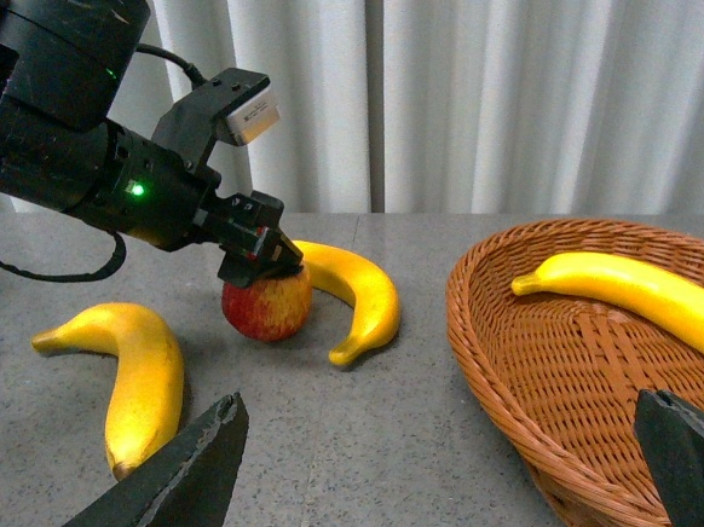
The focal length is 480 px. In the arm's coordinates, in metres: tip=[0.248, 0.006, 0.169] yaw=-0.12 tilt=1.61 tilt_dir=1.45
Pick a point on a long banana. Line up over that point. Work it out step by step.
Long banana: at (342, 272)
Going straight down, the gripper lands: below the image
Error right in the image ≈ -0.050 m
Error up in the image ≈ 0.304 m
Image right, in the arm's axes = (cos(yaw), sin(yaw)) = (cos(-0.12), sin(-0.12)) = (0.993, -0.120)
Image up, in the arm's axes = (-sin(yaw), cos(yaw)) = (0.120, 0.993)
Move = error right × image right + error up × image up = -0.050 × (0.993, -0.120) + 0.304 × (0.120, 0.993) = (-0.013, 0.308) m
New position = tip + move = (0.248, 0.006) + (-0.013, 0.308) = (0.235, 0.314) m
Distance to move = √((-0.013)² + 0.308²) = 0.308 m
Already lined up (within 0.02 m)? 0.308 ≥ 0.02, so no
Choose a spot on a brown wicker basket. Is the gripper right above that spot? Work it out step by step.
Brown wicker basket: at (558, 365)
Going straight down, the gripper lands: below the image
Error right in the image ≈ 0.110 m
Error up in the image ≈ 0.201 m
Image right, in the arm's axes = (cos(yaw), sin(yaw)) = (cos(-0.12), sin(-0.12)) = (0.993, -0.120)
Image up, in the arm's axes = (-sin(yaw), cos(yaw)) = (0.120, 0.993)
Move = error right × image right + error up × image up = 0.110 × (0.993, -0.120) + 0.201 × (0.120, 0.993) = (0.133, 0.186) m
New position = tip + move = (0.248, 0.006) + (0.133, 0.186) = (0.381, 0.192) m
Distance to move = √(0.133² + 0.186²) = 0.229 m
Lined up (within 0.02 m)? 0.229 ≥ 0.02, so no
